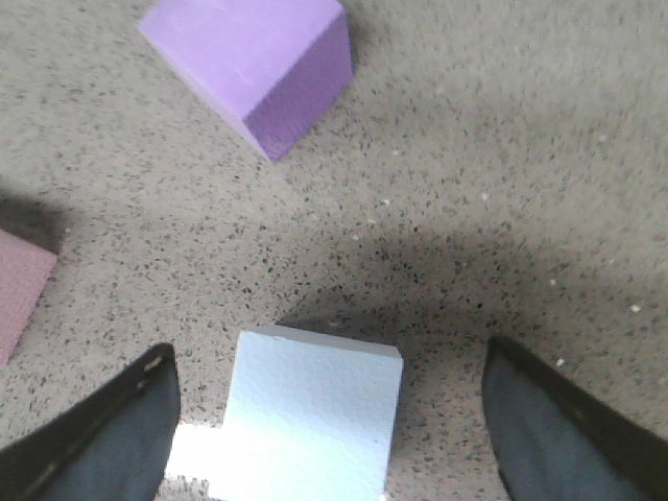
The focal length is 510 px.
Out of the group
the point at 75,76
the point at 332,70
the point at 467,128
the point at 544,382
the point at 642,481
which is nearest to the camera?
the point at 642,481

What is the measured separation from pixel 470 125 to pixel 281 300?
0.410 ft

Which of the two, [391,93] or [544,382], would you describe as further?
[391,93]

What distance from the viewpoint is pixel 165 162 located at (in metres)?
0.262

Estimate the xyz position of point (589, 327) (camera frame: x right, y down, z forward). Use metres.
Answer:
(0.117, 0.040, 0.235)

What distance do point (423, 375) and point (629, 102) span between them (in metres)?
0.162

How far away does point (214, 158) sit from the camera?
0.260 meters

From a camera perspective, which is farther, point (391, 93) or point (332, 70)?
point (391, 93)

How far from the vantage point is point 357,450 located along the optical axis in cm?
17.4

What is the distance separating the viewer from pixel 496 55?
0.256 m

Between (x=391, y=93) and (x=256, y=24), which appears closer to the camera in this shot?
(x=256, y=24)

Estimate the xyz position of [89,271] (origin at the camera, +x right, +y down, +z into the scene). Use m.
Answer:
(-0.120, 0.017, 0.257)

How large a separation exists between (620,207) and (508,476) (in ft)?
0.609

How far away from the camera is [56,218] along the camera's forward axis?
262mm

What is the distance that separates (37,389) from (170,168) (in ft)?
0.410

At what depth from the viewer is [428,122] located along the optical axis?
0.254 meters

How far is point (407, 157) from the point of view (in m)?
0.252

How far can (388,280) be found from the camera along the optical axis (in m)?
0.244

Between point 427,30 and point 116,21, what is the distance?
0.163 m

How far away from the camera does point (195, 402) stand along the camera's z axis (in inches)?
9.61

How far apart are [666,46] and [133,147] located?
26.7 centimetres

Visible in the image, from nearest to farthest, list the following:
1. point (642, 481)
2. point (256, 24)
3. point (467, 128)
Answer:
point (642, 481) < point (256, 24) < point (467, 128)

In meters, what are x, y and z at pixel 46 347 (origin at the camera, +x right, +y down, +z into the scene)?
(-0.139, 0.053, 0.253)
